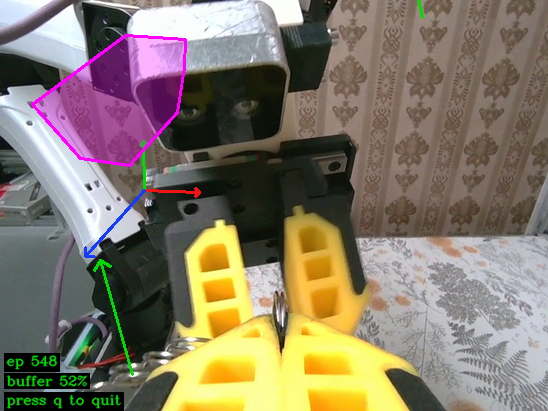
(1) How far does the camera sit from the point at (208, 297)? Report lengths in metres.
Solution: Roughly 0.121 m.
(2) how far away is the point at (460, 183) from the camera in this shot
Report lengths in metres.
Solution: About 0.703 m from the camera.
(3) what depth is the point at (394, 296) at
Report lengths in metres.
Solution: Close to 0.504 m.
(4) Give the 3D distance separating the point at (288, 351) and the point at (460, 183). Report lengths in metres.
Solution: My estimate is 0.746 m.
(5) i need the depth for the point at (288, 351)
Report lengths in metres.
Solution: Roughly 0.069 m from the viewpoint.
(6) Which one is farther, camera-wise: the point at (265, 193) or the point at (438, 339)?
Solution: Looks like the point at (438, 339).
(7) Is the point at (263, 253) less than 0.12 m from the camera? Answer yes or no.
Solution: No
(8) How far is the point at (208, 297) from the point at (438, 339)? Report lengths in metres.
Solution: Somewhere around 0.412 m.
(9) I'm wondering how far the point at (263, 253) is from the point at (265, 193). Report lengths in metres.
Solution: Approximately 0.042 m.
